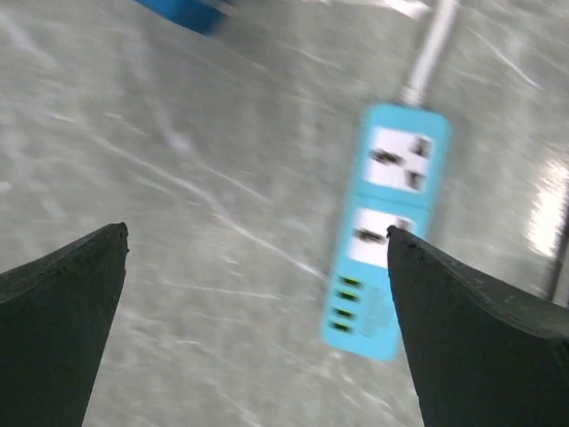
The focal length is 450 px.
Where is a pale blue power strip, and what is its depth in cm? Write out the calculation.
Pixel: (405, 132)
Endpoints: (357, 353), (412, 107)
Apparent span = sqrt((412 - 357)^2 + (353 - 107)^2) = 252 px
Actual span ≈ 15.8 cm
Distance from the camera = focal length * actual span / apparent span = 450 * 15.8 / 252 = 28.2 cm
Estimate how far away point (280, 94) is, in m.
0.31
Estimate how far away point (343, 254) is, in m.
0.28
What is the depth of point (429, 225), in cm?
29.4
